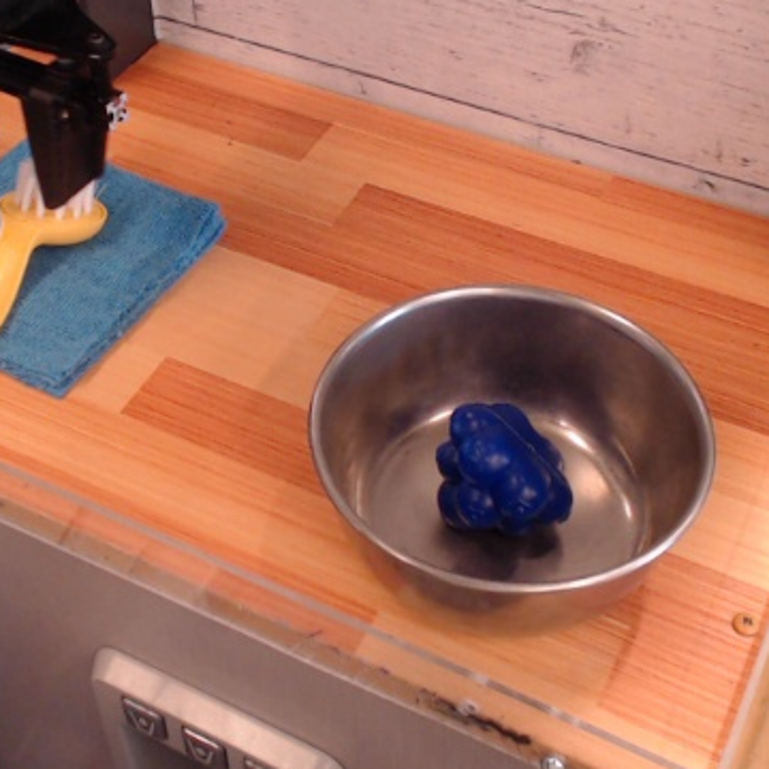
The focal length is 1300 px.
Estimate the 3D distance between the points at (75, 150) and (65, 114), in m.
0.028
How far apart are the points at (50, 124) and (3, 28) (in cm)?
3.3
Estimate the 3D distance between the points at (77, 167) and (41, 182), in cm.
1.5
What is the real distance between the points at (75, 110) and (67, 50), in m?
0.024
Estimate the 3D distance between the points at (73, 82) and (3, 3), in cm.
3.2
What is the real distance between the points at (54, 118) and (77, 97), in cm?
1.0
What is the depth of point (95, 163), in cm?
45.7
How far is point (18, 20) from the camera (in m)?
0.420
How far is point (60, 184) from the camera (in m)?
0.439
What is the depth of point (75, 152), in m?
0.447
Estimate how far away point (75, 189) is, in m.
0.455
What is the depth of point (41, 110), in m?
0.418
